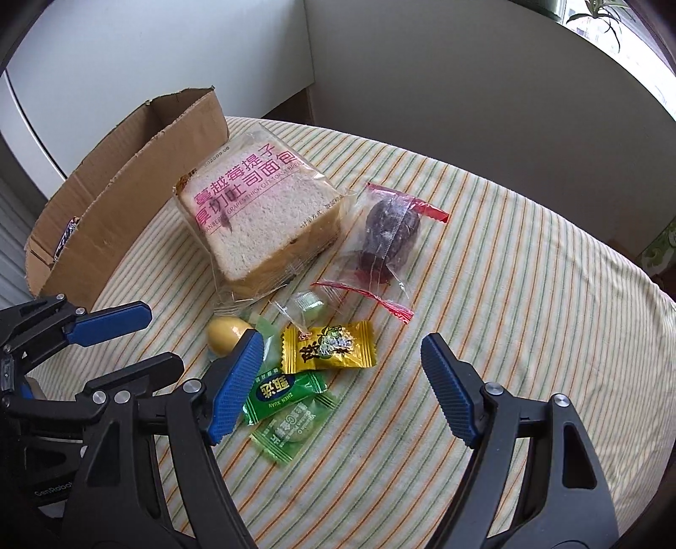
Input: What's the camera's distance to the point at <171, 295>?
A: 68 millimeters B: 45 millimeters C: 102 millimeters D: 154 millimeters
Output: D
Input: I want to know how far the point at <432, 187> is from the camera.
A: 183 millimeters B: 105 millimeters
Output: A
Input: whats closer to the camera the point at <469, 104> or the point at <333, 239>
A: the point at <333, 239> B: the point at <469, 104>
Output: A
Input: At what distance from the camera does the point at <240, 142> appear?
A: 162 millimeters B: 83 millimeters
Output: A
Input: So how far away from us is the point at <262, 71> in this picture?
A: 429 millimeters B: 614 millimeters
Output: A
